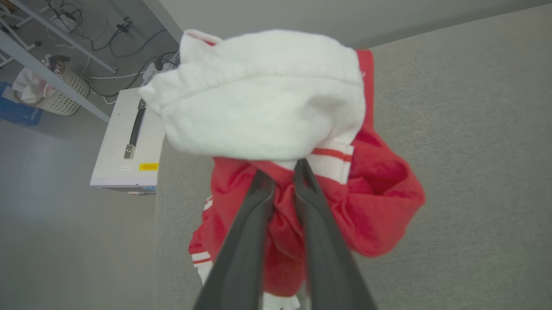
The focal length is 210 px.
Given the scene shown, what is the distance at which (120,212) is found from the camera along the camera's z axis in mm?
738

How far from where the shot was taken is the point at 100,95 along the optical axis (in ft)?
3.21

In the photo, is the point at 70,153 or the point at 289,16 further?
the point at 70,153

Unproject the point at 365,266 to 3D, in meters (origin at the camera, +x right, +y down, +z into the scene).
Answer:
(0.094, 0.124, 0.216)

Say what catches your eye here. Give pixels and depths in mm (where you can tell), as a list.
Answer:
- white sleeve [259,99]: 78 mm
- handle [132,143]: 597 mm
- woven basket [56,94]

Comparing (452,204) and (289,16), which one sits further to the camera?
(289,16)

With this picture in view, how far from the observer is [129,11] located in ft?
3.91

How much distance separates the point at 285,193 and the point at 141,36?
1.35m

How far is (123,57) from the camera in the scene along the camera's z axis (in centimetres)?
104.0

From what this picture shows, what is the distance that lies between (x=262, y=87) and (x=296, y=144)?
0.03m

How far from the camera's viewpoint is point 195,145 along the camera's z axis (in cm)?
8.6

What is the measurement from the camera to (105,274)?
2.216 feet

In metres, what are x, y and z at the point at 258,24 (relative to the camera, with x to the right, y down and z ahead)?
(-0.039, -0.278, 0.470)

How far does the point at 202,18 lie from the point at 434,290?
57.6 cm

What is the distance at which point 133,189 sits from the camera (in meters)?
0.65

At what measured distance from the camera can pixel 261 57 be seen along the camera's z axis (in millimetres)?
78

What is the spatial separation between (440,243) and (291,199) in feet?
0.70

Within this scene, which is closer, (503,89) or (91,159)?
(503,89)
